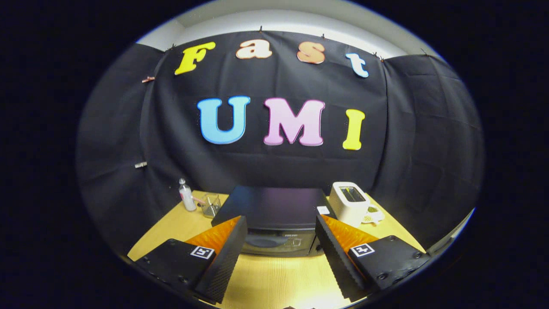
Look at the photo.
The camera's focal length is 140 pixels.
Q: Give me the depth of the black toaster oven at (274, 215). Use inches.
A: 12.3 inches
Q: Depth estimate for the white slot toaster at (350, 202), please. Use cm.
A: 41.8 centimetres
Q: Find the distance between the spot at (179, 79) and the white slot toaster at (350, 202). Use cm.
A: 129.1 centimetres
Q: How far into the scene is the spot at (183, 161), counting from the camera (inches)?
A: 30.1 inches
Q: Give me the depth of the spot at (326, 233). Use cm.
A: 9.6 centimetres
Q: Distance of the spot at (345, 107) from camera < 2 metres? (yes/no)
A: Yes
